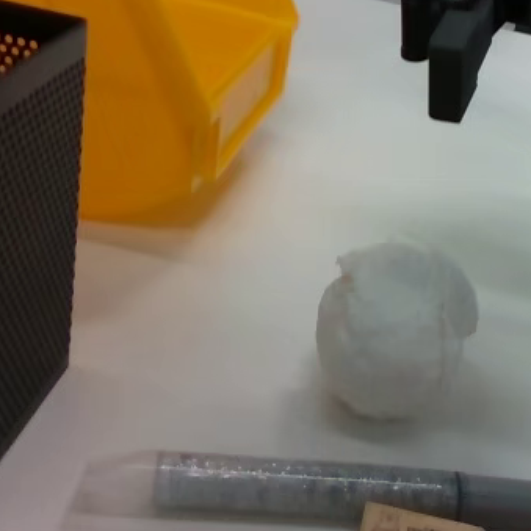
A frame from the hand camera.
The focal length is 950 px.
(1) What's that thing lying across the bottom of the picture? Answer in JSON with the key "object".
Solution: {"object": "a grey marker or pen-like tube with a translucent end"}
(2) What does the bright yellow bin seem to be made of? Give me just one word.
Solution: Plastic
(3) Set the gripper width for the paper ball seen at [395, 325]: how wide is it?
Solution: To fit around the paper ball seen at [395, 325], the fingers should spread 4.5 cm.
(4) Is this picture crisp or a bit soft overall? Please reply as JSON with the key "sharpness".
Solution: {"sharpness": "a bit soft"}
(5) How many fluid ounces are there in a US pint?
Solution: There are 16 US fluid ounces in a US pint.
